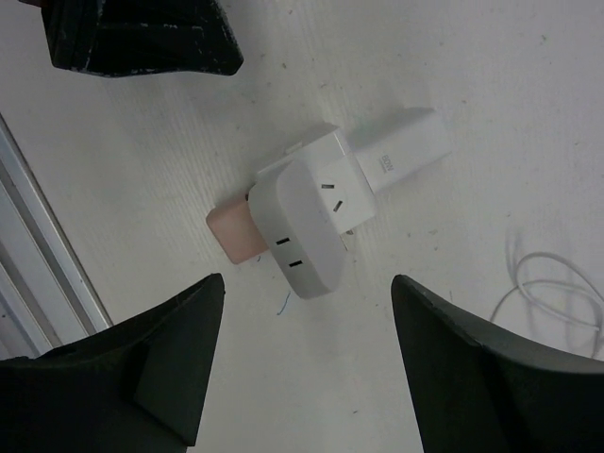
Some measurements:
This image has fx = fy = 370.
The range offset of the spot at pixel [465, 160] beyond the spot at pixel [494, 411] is 8.8 inches.
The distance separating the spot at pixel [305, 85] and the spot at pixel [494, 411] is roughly 9.3 inches.
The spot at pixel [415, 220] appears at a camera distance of 11.7 inches.
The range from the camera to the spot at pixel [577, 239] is 12.6 inches.
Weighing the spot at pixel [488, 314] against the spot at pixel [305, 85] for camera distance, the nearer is the spot at pixel [305, 85].
